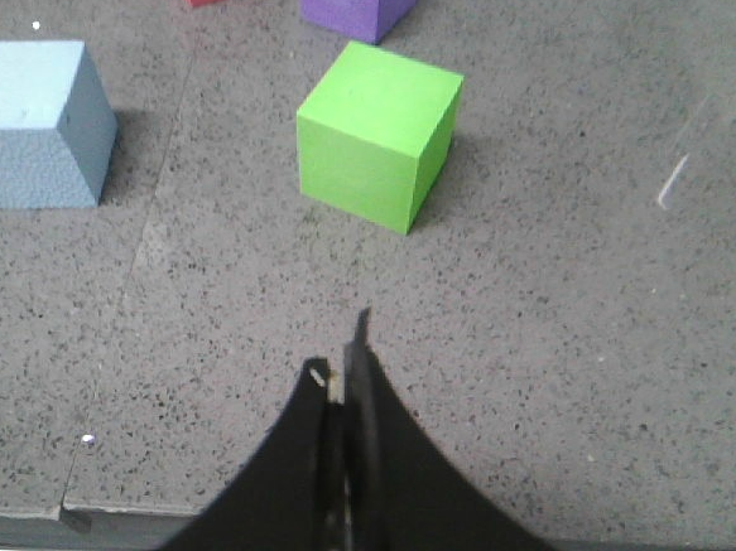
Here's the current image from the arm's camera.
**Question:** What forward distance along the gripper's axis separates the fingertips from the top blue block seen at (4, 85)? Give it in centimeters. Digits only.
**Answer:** 20.2

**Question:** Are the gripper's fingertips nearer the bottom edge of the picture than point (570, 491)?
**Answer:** no

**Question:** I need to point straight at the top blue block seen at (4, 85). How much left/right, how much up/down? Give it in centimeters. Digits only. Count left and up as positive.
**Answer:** 15.8, 3.3

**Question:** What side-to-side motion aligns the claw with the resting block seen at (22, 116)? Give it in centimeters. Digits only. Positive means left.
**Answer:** 14.4

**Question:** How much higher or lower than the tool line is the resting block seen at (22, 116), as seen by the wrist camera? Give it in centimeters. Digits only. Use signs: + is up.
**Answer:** 2.1

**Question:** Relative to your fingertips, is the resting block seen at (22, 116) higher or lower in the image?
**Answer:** higher

